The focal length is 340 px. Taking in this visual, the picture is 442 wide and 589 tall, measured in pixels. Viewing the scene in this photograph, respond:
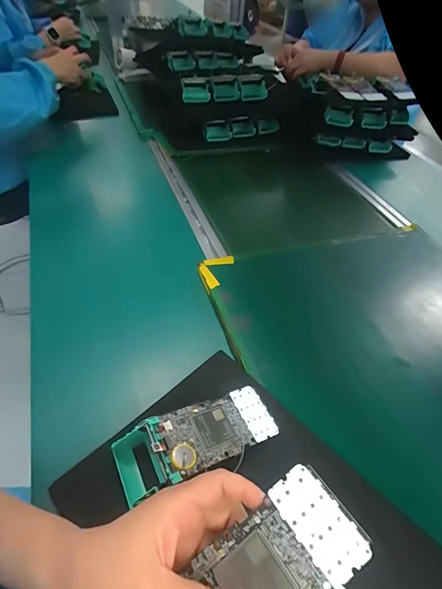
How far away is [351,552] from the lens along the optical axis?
0.215m

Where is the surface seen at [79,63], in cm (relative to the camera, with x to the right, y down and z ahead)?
(-42.8, -69.7, 102.3)

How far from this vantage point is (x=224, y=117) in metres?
0.925

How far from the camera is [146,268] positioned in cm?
137.1

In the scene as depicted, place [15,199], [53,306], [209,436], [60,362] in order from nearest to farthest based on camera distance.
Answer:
1. [209,436]
2. [15,199]
3. [53,306]
4. [60,362]

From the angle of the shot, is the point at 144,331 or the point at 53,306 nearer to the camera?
the point at 53,306

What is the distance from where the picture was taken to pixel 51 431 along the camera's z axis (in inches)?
58.20

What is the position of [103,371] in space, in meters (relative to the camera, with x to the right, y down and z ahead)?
(-0.519, 0.342, 1.494)

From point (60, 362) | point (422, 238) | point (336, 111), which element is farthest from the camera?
point (60, 362)

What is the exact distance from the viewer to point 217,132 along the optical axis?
37.19 inches

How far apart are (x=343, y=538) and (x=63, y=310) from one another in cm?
129.6

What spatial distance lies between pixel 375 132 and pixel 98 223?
2.885 ft

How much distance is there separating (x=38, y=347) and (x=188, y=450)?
1221mm

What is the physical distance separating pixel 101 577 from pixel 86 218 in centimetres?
96.3

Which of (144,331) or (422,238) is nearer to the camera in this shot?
(422,238)

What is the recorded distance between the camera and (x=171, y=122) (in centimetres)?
100.8

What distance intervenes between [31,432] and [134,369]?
484 millimetres

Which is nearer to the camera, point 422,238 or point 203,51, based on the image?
point 422,238

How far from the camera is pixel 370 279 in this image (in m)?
0.629

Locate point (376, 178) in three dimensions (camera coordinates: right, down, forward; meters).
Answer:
(0.509, -0.383, 1.112)

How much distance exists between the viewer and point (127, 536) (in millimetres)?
220

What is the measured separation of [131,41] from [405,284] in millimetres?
2072

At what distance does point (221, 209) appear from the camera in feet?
3.845
